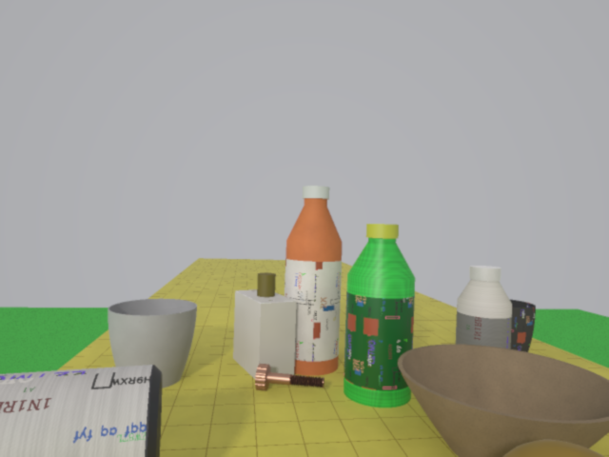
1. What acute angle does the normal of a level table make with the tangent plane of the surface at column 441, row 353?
29 degrees
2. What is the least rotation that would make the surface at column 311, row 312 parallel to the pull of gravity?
0 degrees
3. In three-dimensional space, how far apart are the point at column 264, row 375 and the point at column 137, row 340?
117mm
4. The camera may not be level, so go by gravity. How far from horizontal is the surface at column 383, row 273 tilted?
60 degrees
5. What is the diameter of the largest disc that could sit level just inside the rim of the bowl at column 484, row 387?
141mm
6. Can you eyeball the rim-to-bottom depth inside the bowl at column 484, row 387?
52mm
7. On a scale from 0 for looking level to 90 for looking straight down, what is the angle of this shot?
1 degree
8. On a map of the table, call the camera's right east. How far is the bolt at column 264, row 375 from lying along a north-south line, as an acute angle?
81 degrees
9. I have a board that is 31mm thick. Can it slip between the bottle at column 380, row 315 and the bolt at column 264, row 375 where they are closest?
no
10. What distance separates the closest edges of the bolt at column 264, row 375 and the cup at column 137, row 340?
71mm
